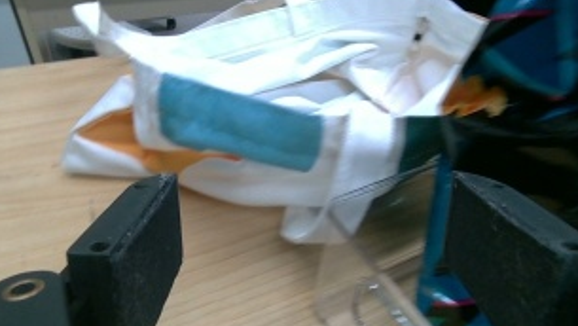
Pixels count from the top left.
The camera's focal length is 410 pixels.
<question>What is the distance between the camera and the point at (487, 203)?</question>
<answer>Approx. 8.6 centimeters.</answer>
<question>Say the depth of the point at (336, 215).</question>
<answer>Approx. 18.7 centimeters.</answer>
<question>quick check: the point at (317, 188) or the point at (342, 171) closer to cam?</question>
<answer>The point at (342, 171).</answer>
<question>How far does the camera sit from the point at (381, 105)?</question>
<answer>Approx. 40.9 centimeters.</answer>
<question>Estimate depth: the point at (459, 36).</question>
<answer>Approx. 37.4 centimeters.</answer>
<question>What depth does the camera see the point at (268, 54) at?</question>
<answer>Approx. 40.1 centimeters.</answer>
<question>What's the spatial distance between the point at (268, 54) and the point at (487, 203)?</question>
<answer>Approx. 34.1 centimeters.</answer>
